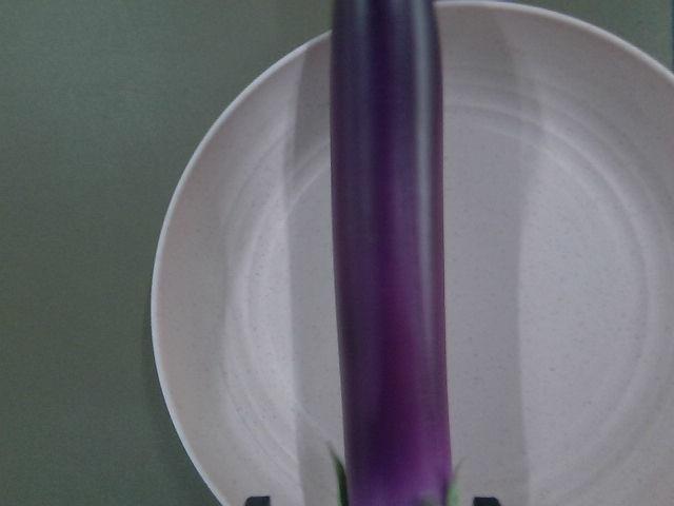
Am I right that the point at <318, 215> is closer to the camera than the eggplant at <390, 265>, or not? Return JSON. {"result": false}
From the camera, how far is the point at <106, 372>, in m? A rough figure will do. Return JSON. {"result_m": 0.24}
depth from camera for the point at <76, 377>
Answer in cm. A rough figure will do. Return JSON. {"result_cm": 24}
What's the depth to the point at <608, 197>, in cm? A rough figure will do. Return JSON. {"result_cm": 19}
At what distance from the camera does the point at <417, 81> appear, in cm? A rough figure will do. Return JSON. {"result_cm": 18}
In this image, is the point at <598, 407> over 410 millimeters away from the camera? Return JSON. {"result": false}
